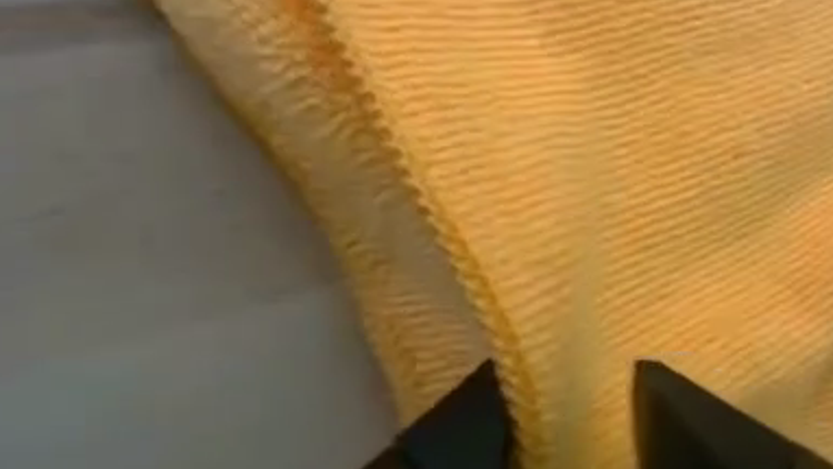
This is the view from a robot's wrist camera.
Input: Camera stays still; the orange towel @ (574,358) moves. Right or left to be horizontally centred?
Output: left
Input: In camera terms, the target is the orange towel @ (574,358): what left/right, up/down and forward/back move should the cloth @ (568,411) make to get there?
Output: 1 millimeter to the right, then 8 millimeters up, then 5 millimeters forward
